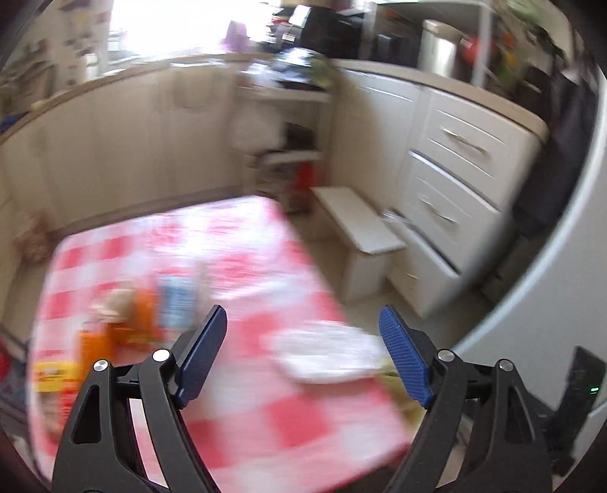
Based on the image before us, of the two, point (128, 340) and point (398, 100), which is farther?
point (398, 100)

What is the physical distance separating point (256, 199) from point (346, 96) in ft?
2.213

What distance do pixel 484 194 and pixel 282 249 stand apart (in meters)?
0.502

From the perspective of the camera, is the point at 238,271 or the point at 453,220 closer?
the point at 238,271

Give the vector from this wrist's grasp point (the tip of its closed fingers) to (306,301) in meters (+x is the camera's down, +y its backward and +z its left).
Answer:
(0.037, -0.167, -0.006)

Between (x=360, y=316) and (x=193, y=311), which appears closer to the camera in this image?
(x=193, y=311)

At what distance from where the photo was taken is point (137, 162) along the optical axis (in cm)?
85.9

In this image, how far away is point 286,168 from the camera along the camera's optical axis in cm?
114.5

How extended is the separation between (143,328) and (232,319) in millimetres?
113

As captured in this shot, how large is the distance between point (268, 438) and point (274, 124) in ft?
3.060

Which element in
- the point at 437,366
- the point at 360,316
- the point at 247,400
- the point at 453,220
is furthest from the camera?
the point at 360,316

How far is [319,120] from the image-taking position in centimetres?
92.9

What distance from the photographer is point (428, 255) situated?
0.615m

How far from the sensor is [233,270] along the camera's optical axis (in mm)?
323

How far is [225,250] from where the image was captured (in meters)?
0.351

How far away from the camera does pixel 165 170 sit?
952 mm

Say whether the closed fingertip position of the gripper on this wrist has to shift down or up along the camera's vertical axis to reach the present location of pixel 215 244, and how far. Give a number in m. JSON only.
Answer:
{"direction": "up", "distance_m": 0.038}

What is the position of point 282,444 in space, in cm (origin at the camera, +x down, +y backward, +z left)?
(18.8, -16.2, 1.8)

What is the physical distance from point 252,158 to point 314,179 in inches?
14.33

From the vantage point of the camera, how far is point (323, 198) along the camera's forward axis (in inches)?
32.69

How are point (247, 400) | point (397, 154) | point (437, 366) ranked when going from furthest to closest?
point (397, 154) → point (247, 400) → point (437, 366)

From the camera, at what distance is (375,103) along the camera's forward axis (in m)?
0.688

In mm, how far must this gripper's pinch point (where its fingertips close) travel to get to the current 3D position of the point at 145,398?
96

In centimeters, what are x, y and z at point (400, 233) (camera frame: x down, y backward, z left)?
(-4.0, -70.8, -31.9)

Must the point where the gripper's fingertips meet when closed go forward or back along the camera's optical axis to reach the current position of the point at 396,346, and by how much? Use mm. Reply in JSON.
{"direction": "back", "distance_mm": 40}

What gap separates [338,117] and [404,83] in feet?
1.252

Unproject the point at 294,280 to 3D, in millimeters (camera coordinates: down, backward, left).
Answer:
(47, -323, 9)
